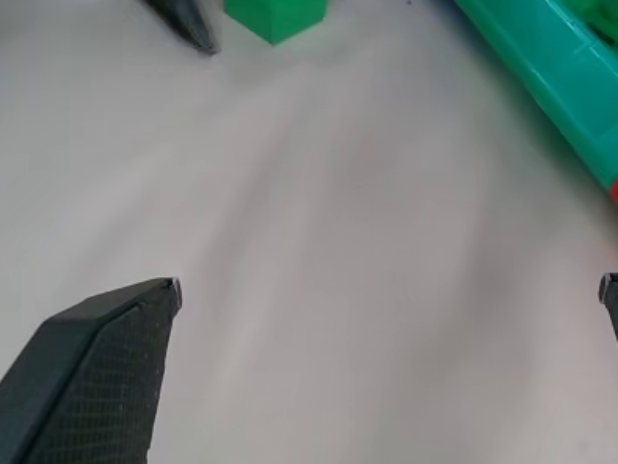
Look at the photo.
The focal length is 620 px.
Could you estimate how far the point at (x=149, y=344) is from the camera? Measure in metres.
0.090
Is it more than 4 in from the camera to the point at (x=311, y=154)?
Yes.
